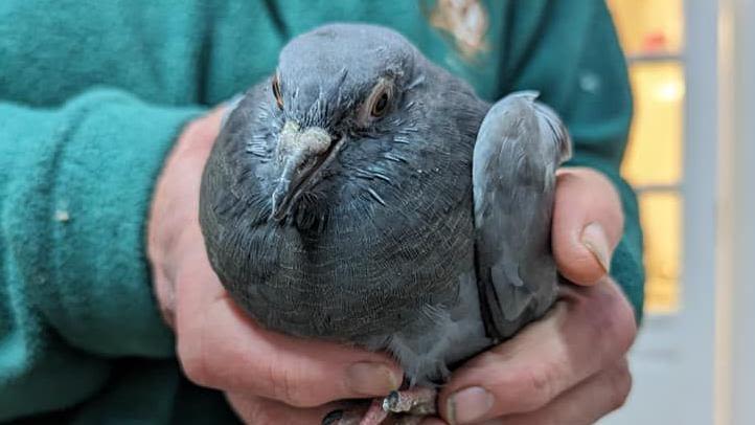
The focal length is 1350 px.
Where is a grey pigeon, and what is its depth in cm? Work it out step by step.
Position in the image: (385, 203)
Endpoints: (219, 137), (554, 272)
Apparent size = √((554 − 219)² + (272 − 137)²) = 361 px
True size ≈ 11.5 cm
Depth = focal length × true size / apparent size = 1350 × 11.5 / 361 = 43.0 cm
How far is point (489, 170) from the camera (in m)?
0.439
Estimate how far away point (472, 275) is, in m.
0.451
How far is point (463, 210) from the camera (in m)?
0.436
